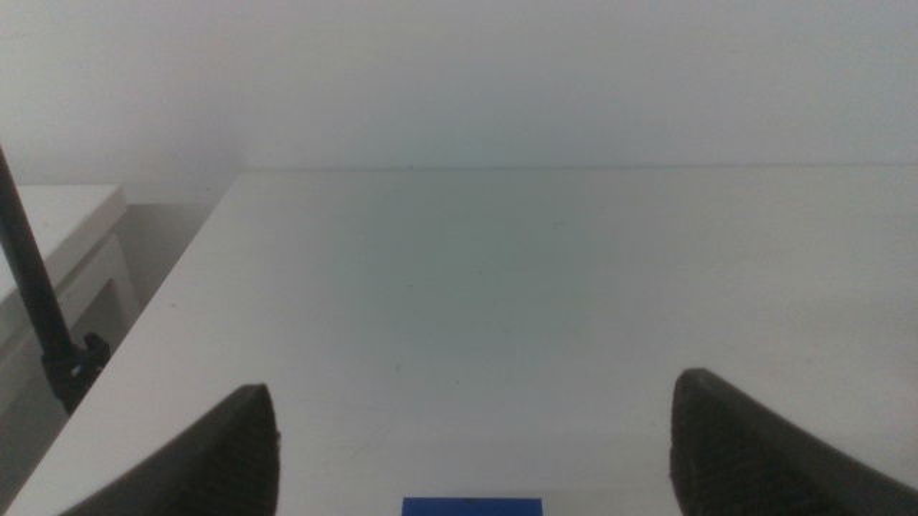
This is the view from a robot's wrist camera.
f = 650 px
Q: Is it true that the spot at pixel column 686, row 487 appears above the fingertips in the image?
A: no
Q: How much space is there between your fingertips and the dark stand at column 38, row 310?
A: roughly 441 mm
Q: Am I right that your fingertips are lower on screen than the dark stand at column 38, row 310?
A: yes
